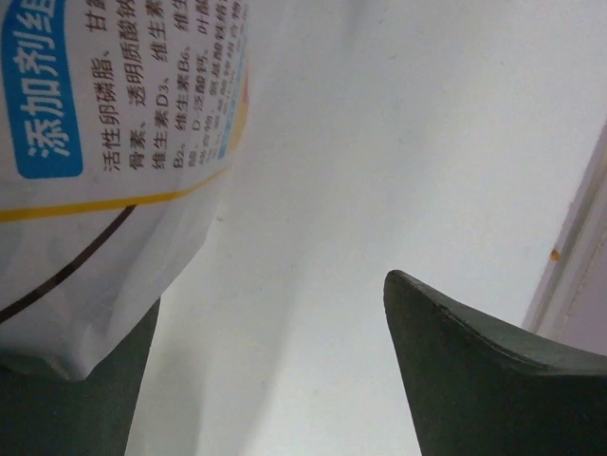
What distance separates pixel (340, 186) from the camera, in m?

0.233

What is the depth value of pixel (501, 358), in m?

0.076

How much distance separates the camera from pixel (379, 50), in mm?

215

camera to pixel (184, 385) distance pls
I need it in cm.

25.3

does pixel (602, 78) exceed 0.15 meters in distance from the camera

yes

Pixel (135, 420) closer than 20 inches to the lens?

yes

